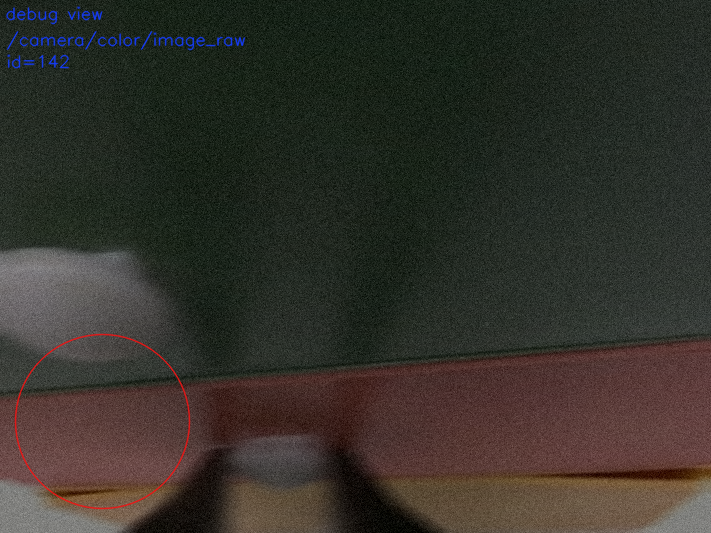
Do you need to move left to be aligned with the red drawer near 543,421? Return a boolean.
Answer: False
